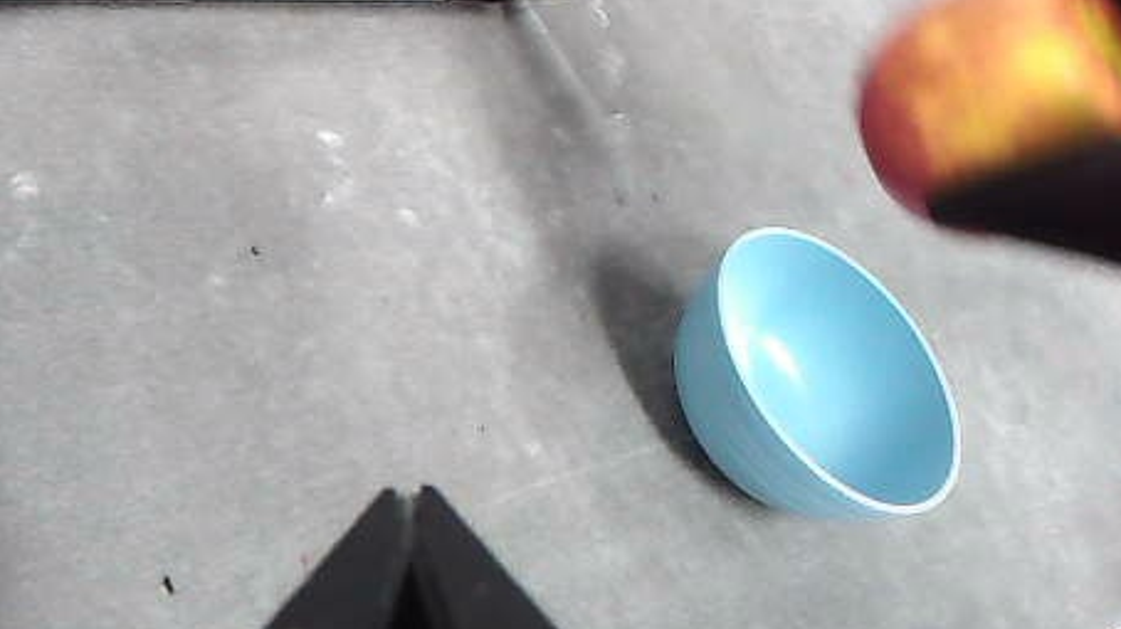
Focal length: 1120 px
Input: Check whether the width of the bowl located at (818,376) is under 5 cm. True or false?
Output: false
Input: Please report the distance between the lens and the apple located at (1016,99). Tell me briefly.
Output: That's 20.6 cm.
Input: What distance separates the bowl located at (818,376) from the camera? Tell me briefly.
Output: It's roughly 48.9 cm from the lens.
